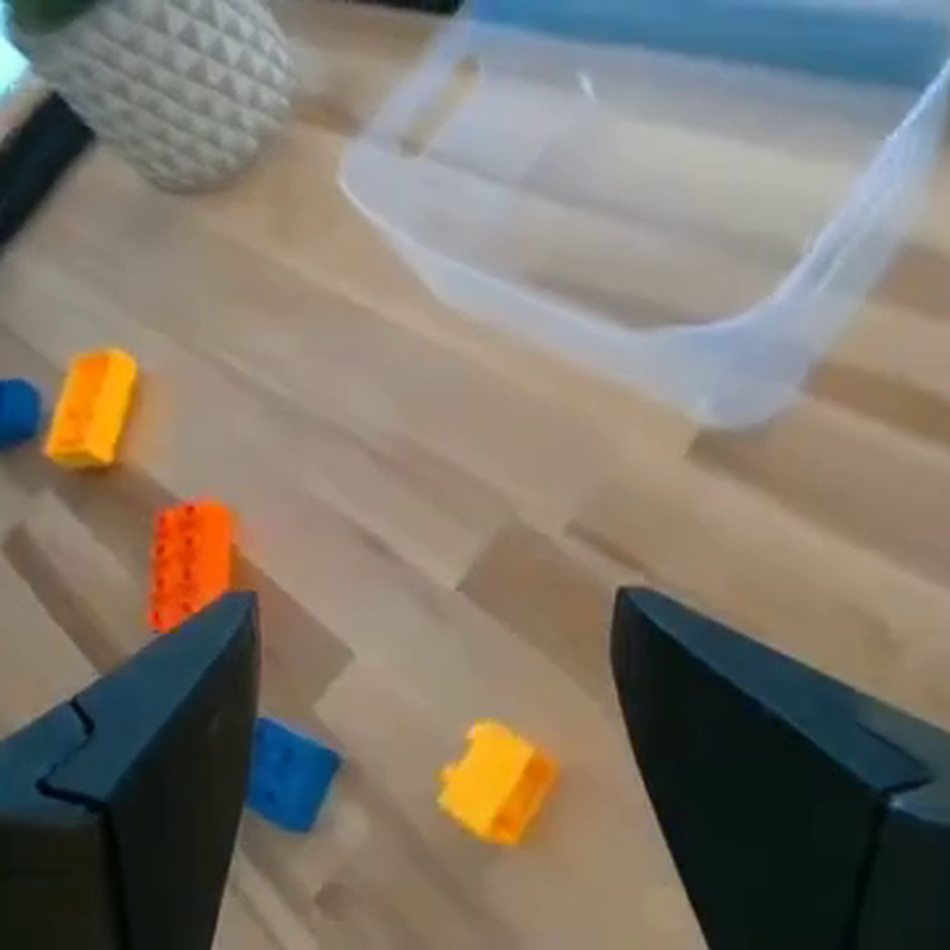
Which way would a fan aimed from the blue block at column 299, row 766 at the tiny yellow block at column 93, row 405 push the air, left or right as seen by the camera? left
If some code reports x(the blue block at column 299, row 766) > x(the small yellow block at column 497, row 782) for this photo, which way across the image, left or right, does its x-axis run? left
A shout from the camera bounces off each object. Which of the tiny yellow block at column 93, row 405 or the small yellow block at column 497, row 782 sends its echo back quicker? the small yellow block
Dragging the tiny yellow block at column 93, row 405 to the right in the image: toward the centre or away from the centre? toward the centre
Does the orange-yellow block at column 193, row 526 fall short of being as close to the camera as the small yellow block at column 497, row 782? yes
Ranked by vertical place in the image, with rank 1 nearest the top edge, which of the orange-yellow block at column 193, row 526 or the blue block at column 299, row 766 has the higher-numbered rank? the blue block
